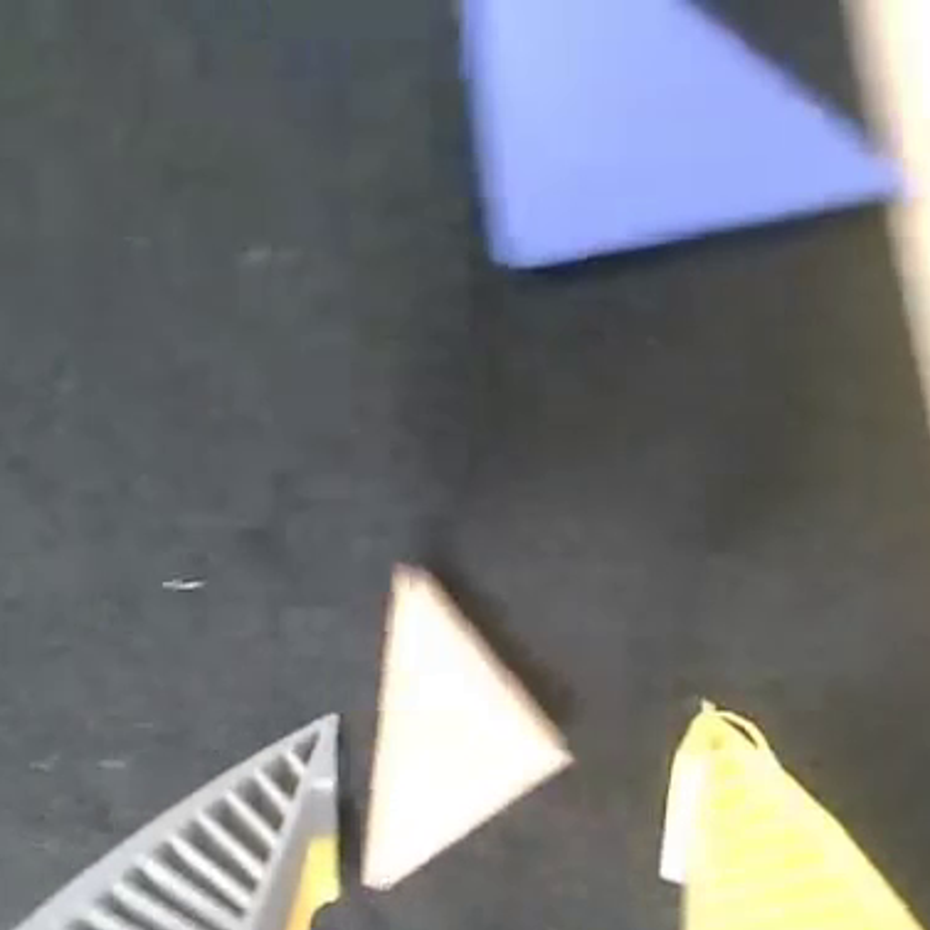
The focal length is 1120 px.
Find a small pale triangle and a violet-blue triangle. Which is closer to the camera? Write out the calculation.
Small pale triangle: pixel (442, 748), depth ~ 16.1 cm
Violet-blue triangle: pixel (640, 127), depth ~ 13.1 cm
Comparison: 13.1 < 16.1
Closer to the camera: violet-blue triangle
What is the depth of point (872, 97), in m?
0.13
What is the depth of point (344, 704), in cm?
16.1
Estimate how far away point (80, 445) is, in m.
0.15
